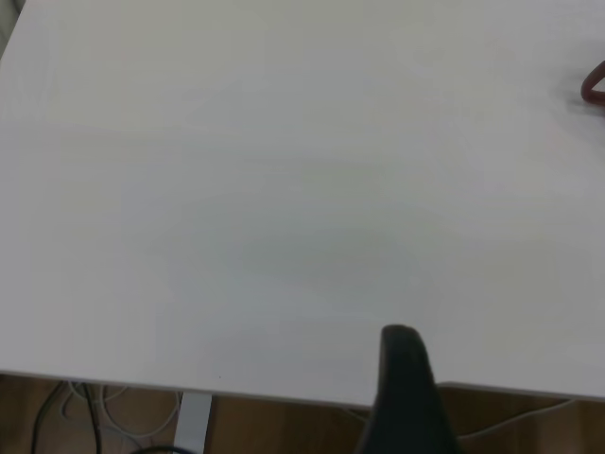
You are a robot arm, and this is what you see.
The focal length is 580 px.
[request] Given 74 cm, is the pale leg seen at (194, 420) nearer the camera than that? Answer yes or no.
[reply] No.
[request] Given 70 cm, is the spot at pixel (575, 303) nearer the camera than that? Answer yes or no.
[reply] Yes.
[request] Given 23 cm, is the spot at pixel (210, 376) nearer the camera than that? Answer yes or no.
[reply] No.
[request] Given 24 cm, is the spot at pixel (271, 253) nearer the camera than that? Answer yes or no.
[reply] No.
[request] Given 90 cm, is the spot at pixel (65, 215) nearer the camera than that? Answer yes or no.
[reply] Yes.
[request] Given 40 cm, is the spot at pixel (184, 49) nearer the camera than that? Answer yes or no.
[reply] No.
